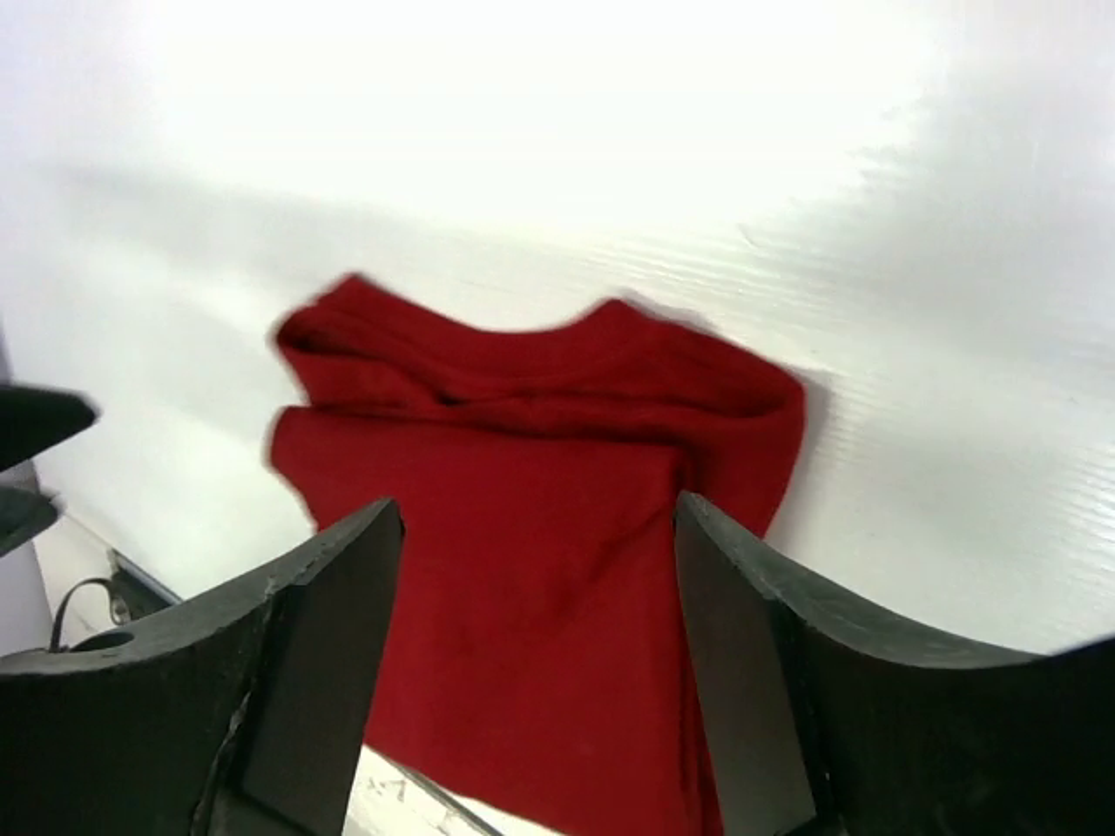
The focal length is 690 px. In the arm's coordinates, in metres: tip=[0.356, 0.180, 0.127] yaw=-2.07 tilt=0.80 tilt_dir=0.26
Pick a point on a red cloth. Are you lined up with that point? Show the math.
Red cloth: pixel (535, 453)
Spot straight below the gripper: (716, 401)
Offset right in the picture: about -0.065 m
Offset up in the picture: about -0.027 m
Picture right, in the arm's axes = (cos(yaw), sin(yaw)) = (cos(-2.07), sin(-2.07)) = (-0.479, -0.878)
Picture up, in the arm's axes = (-sin(yaw), cos(yaw)) = (0.878, -0.479)
Move = offset right * picture right + offset up * picture up = -0.065 * (-0.479, -0.878) + (-0.027) * (0.878, -0.479) = (0.007, 0.070) m
New position = tip + move = (0.356, 0.180) + (0.007, 0.070) = (0.363, 0.250) m
Length of the move = sqrt(0.007^2 + 0.070^2) = 0.070 m
Lined up (within 0.02 m)? 0.070 >= 0.02, so no
